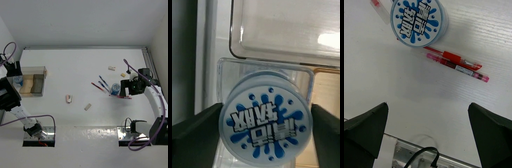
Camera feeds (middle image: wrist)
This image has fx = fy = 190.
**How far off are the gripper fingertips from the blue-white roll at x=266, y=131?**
It measures 2.2 centimetres.

